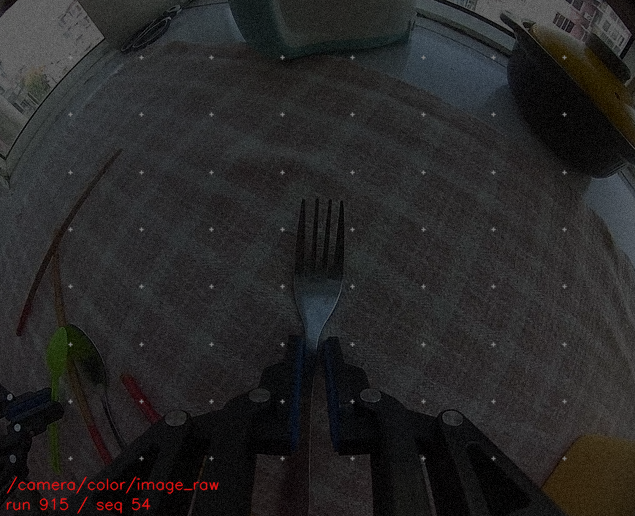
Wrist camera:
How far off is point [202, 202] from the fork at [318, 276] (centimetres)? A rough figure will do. About 8 cm.
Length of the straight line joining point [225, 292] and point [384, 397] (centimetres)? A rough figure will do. About 9 cm.
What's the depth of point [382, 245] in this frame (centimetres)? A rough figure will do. About 14 cm.
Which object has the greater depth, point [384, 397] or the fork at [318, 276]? The fork at [318, 276].
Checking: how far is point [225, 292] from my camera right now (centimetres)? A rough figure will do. About 13 cm.
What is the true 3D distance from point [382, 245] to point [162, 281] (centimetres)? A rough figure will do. About 13 cm.
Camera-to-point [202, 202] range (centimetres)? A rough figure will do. About 15 cm.
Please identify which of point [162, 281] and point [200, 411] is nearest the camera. Point [200, 411].
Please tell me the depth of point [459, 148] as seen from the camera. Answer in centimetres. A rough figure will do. About 15 cm.
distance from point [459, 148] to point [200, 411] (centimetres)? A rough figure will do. About 22 cm.
